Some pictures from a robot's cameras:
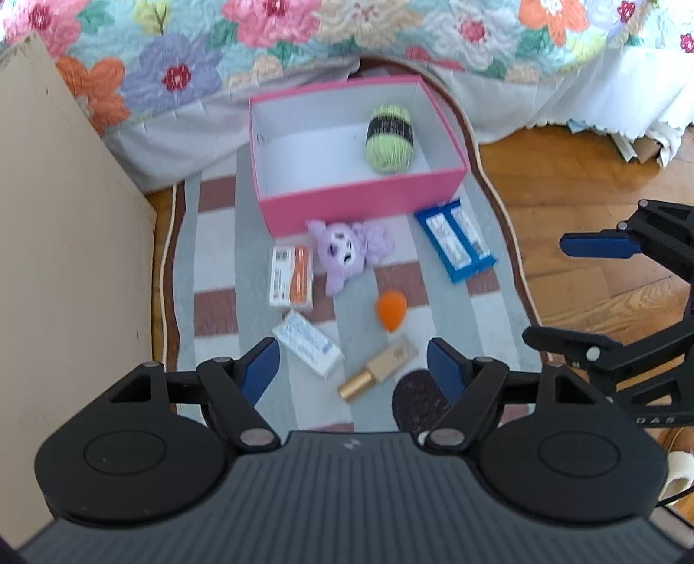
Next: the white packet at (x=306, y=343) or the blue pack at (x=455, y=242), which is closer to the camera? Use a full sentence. When the white packet at (x=306, y=343) and the blue pack at (x=455, y=242) are compared by distance to the camera, the closer is the white packet.
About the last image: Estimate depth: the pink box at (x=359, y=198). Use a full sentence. Judging by eye, the pink box at (x=359, y=198) is 420 mm from the camera.
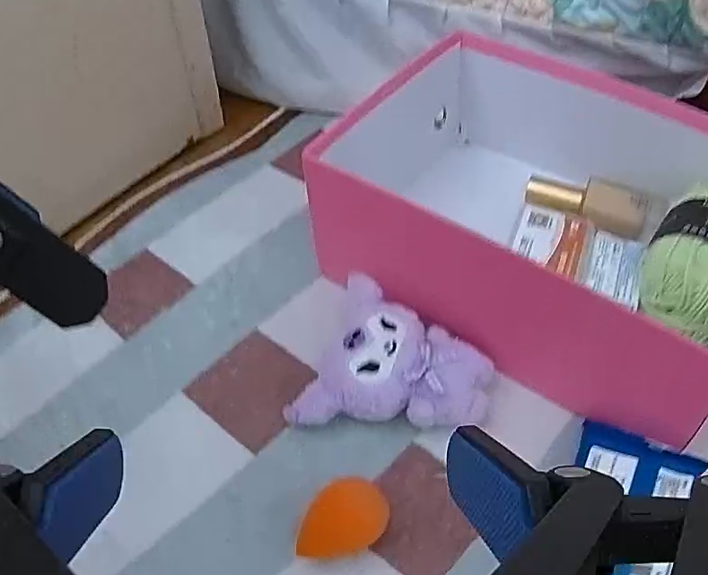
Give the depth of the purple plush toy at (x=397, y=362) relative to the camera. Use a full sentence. From the lens, the purple plush toy at (x=397, y=362) is about 393 mm away.
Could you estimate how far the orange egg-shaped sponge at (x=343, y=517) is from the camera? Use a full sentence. Along the camera's viewing axis, the orange egg-shaped sponge at (x=343, y=517) is 331 mm out.
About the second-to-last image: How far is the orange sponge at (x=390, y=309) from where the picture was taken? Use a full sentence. The depth at the orange sponge at (x=390, y=309) is 410 mm.
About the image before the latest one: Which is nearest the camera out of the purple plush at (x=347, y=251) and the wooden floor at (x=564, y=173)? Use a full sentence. In the depth comparison of the purple plush at (x=347, y=251) and the wooden floor at (x=564, y=173), the closer one is the purple plush.
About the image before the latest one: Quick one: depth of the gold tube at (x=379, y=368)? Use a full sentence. From the lens, the gold tube at (x=379, y=368) is about 378 mm away.
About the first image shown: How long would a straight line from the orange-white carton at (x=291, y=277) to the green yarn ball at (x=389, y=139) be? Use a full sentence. In the real scene, the orange-white carton at (x=291, y=277) and the green yarn ball at (x=389, y=139) are separated by 256 mm, point to point.
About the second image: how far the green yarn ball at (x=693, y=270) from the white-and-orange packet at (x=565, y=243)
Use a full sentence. The distance separating the green yarn ball at (x=693, y=270) and the white-and-orange packet at (x=565, y=243) is roughly 97 mm.
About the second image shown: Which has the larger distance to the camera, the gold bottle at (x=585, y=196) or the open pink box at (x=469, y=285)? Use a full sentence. Between the gold bottle at (x=585, y=196) and the open pink box at (x=469, y=285), the one lying at greater depth is the gold bottle.
